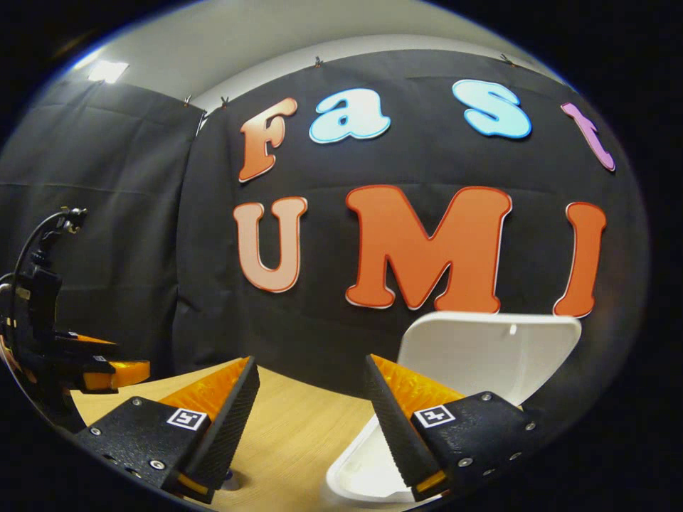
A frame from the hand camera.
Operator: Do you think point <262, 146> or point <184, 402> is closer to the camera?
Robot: Of point <262, 146> and point <184, 402>, nearest the camera position is point <184, 402>.
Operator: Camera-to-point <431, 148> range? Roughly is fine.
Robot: Relative to the camera, point <431, 148> sits at a depth of 410 millimetres.
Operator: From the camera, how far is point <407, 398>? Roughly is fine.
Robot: Point <407, 398> sits 93 millimetres from the camera.
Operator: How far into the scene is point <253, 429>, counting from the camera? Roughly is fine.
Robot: The distance from the camera to point <253, 429> is 346 millimetres.
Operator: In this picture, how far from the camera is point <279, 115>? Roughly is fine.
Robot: The camera is separated from point <279, 115> by 587 millimetres.
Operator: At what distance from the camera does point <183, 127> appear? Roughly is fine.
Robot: From the viewpoint of this photo, point <183, 127> is 646 millimetres away.
